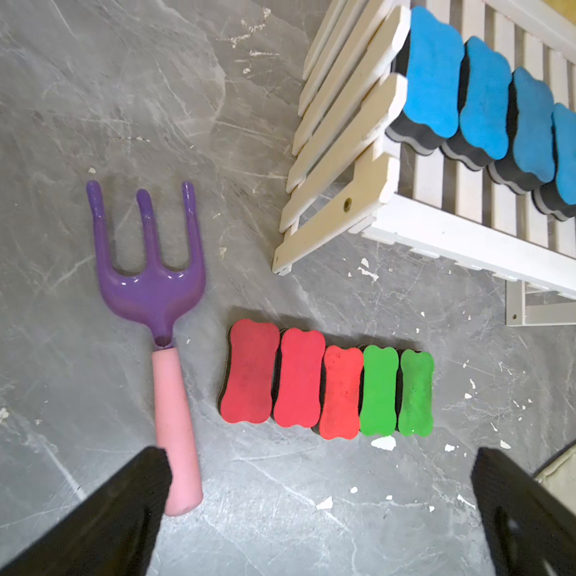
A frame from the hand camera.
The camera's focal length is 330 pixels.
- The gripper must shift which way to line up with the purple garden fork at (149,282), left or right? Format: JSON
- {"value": "left"}
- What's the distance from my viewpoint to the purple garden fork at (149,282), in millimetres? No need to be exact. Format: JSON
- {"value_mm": 240}
